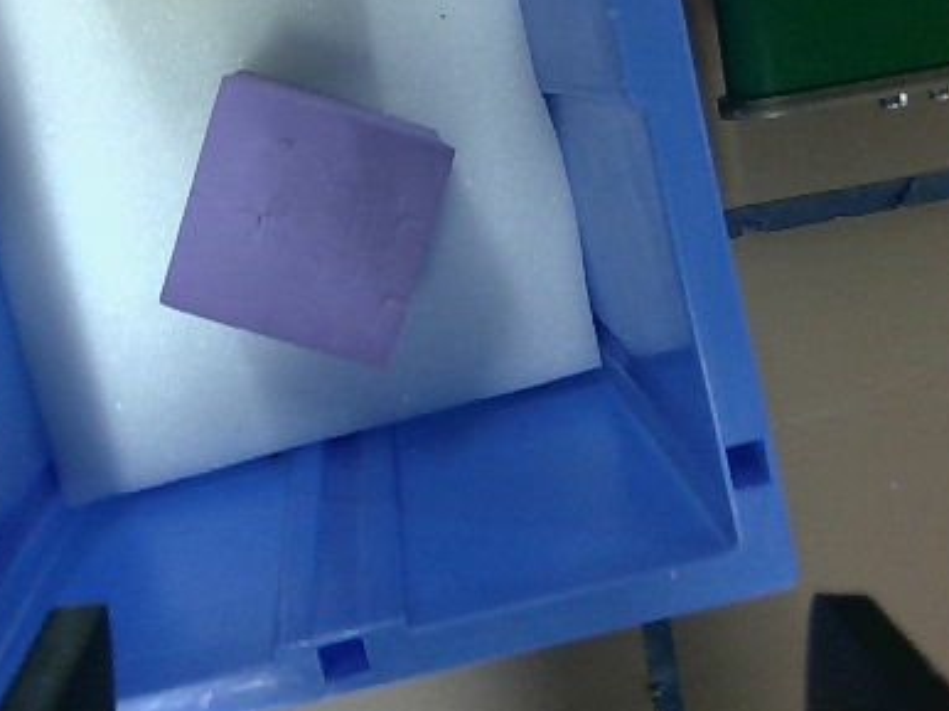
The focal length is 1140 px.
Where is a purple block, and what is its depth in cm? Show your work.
Position in the image: (311, 217)
Edge pixels: (193, 185), (427, 253)
Apparent size = sqrt((427 - 193)**2 + (253 - 185)**2) = 244 px
Actual size ~ 6.0 cm
Depth = focal length * actual size / apparent size = 1140 * 6.0 / 244 = 28.0 cm
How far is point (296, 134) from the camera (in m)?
0.277
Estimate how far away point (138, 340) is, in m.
0.345
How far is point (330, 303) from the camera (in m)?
0.283
